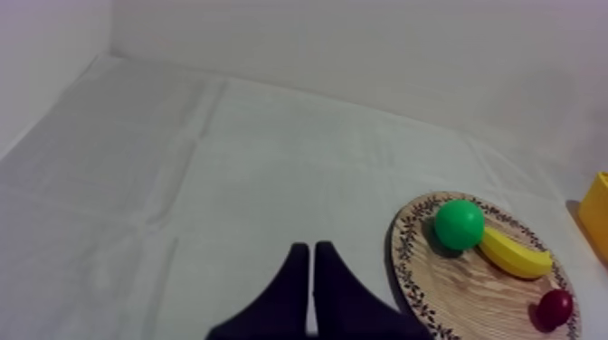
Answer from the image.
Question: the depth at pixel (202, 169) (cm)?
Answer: 42.3 centimeters

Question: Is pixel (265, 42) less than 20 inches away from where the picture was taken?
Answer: no

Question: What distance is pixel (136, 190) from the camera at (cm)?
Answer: 36.6 centimeters

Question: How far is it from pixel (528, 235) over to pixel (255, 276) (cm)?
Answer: 44.9 centimeters

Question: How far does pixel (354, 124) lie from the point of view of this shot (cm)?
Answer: 62.2 centimeters

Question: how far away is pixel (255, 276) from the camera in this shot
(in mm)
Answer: 320 millimeters

